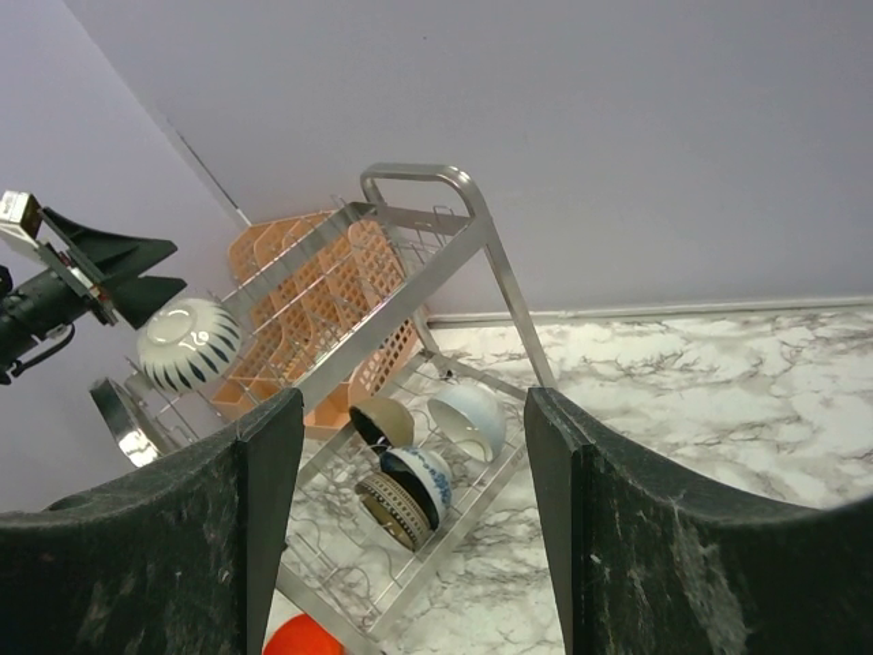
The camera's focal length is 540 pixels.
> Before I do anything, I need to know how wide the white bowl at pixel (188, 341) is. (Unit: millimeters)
Around 102 millimeters.
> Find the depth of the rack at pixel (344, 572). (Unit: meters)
Around 0.742 meters.
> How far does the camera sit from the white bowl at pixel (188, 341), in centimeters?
Around 55.5 centimeters.
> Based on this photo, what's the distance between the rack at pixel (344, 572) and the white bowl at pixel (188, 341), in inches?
Around 15.6 inches.
